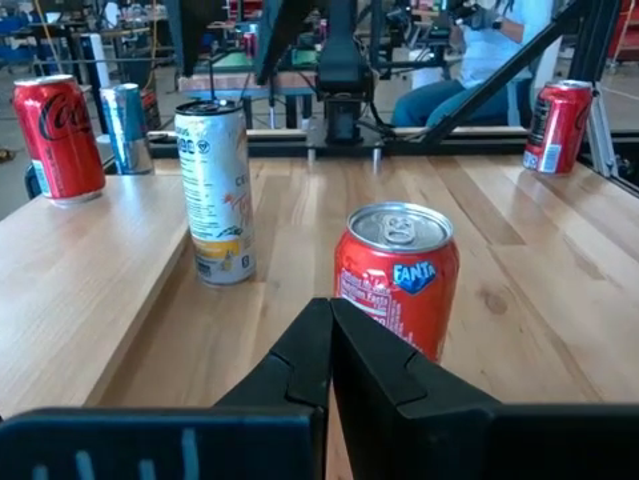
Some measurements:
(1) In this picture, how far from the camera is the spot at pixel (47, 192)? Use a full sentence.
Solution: Seen from the camera, the spot at pixel (47, 192) lies at a depth of 17.3in.
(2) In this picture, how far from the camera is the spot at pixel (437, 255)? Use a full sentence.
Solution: Seen from the camera, the spot at pixel (437, 255) lies at a depth of 8.3in.
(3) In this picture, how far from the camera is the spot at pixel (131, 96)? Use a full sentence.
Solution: Seen from the camera, the spot at pixel (131, 96) lies at a depth of 22.8in.
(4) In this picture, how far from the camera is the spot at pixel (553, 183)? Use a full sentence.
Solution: Seen from the camera, the spot at pixel (553, 183) lies at a depth of 24.4in.
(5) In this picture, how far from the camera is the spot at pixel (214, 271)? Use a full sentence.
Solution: Seen from the camera, the spot at pixel (214, 271) lies at a depth of 15.2in.
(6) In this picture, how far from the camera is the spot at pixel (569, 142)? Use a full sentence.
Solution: Seen from the camera, the spot at pixel (569, 142) lies at a depth of 24.8in.
